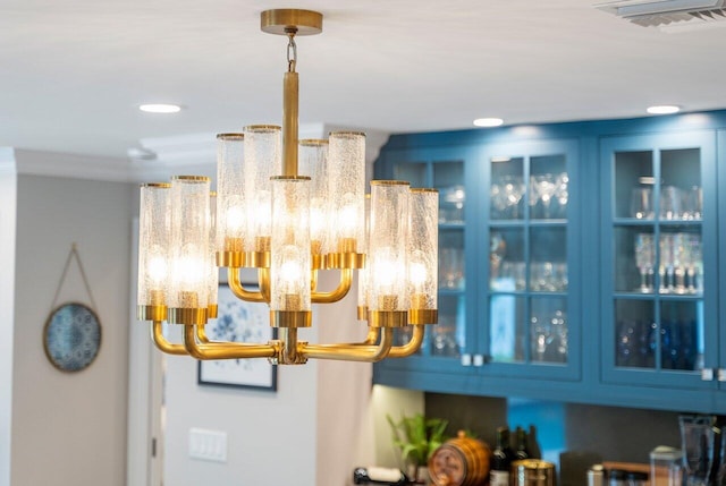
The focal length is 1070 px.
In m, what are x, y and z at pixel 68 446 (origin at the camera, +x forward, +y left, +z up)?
(5.35, 1.47, -1.02)

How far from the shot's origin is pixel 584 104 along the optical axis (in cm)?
370

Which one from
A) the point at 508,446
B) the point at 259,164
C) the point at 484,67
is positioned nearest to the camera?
the point at 259,164

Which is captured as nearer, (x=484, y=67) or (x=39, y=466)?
(x=484, y=67)

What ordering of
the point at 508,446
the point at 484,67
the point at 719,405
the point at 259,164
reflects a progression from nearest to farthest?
the point at 259,164, the point at 484,67, the point at 719,405, the point at 508,446

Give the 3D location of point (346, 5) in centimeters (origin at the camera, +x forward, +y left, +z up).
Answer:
(232, 4, 52)

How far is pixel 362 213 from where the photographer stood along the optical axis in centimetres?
234

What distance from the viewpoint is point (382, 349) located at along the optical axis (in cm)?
220

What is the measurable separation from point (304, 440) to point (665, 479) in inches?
56.1

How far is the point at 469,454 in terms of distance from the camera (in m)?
4.39

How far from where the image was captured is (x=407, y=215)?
2268 mm

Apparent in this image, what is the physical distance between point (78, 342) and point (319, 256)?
339 centimetres

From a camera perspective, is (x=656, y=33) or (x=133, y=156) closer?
(x=656, y=33)

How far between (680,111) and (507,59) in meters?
1.19

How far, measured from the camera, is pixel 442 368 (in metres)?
4.40

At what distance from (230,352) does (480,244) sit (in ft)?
7.15

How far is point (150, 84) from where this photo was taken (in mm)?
3307

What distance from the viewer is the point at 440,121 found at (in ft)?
13.5

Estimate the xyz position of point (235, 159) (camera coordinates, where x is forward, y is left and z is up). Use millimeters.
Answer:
(2336, 279, 184)

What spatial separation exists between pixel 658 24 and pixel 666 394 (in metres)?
1.87

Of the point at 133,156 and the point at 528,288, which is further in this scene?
the point at 133,156

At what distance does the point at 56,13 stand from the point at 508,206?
2275 millimetres

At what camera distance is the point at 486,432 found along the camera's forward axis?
479 centimetres
